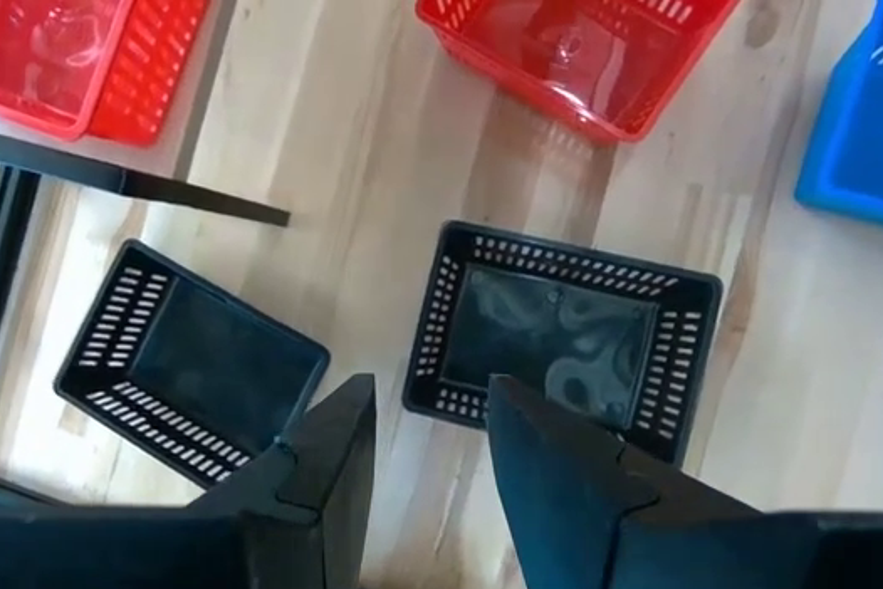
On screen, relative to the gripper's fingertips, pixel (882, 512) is lower.
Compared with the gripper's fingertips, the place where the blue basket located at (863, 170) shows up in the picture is higher.
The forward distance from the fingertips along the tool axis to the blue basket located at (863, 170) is 0.244 m.
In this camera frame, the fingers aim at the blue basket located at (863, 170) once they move up.
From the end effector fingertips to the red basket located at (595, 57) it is 0.337 m.
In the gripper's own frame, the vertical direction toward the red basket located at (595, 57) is up.
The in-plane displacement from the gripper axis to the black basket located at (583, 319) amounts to 0.114 m right and 0.073 m down.
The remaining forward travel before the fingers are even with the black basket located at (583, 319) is 0.235 m.
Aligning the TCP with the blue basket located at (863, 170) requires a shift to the right.
